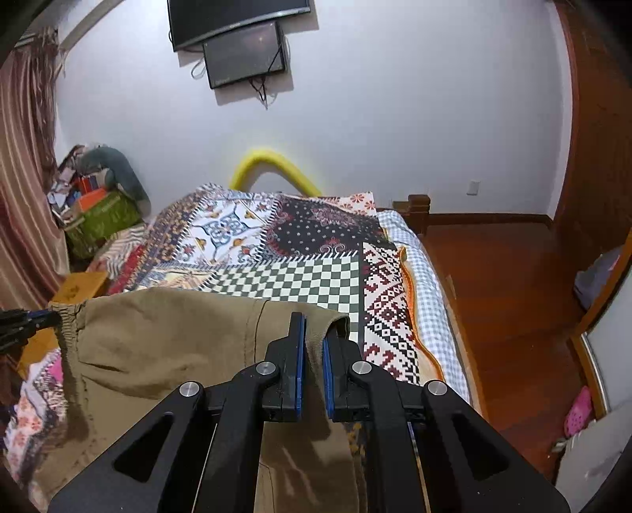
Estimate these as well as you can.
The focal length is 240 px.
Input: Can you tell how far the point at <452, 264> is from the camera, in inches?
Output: Roughly 45.3 in.
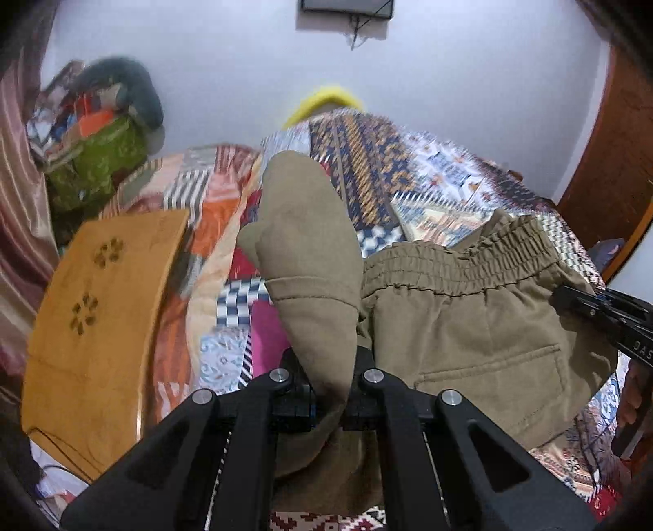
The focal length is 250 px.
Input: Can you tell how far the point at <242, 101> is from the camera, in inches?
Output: Roughly 38.6 in.
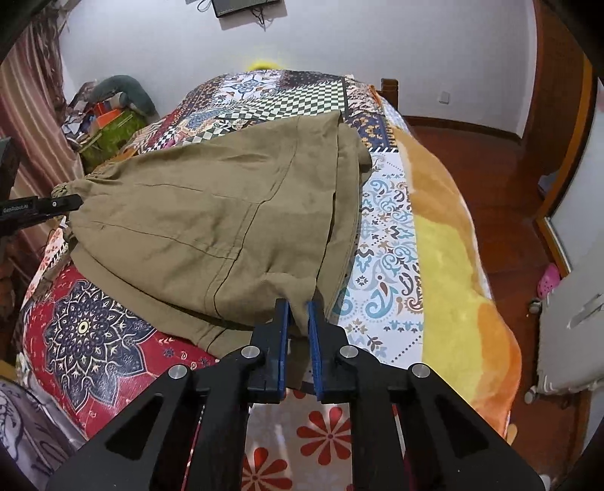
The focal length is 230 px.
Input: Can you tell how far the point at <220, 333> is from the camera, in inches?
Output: Roughly 5.0 in.
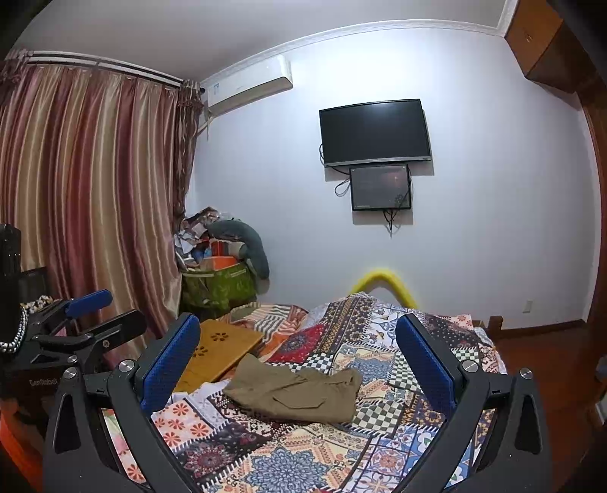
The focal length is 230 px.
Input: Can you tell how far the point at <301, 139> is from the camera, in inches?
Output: Roughly 64.2 in.
